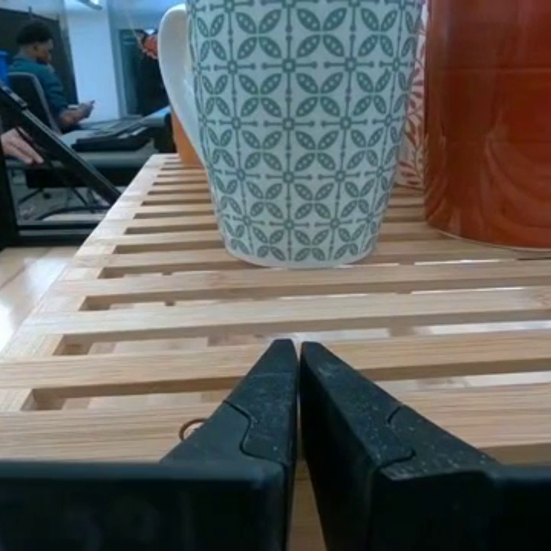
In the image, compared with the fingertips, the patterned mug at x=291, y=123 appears higher.
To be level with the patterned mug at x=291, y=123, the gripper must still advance 71 mm.
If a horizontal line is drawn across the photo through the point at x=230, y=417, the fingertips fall above it.
